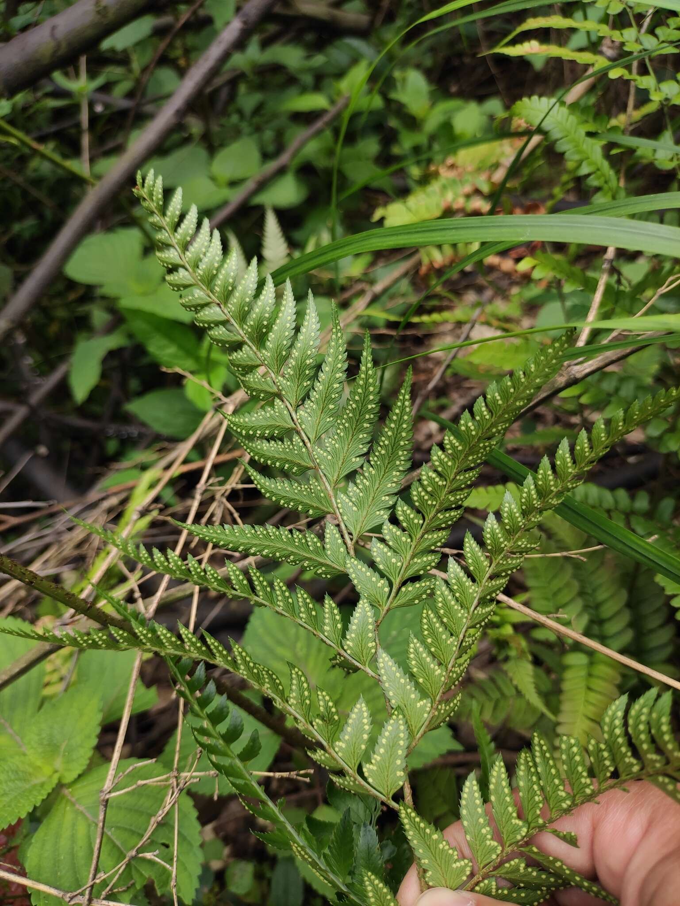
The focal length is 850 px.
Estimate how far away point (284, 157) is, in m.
0.81
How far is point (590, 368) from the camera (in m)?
0.40
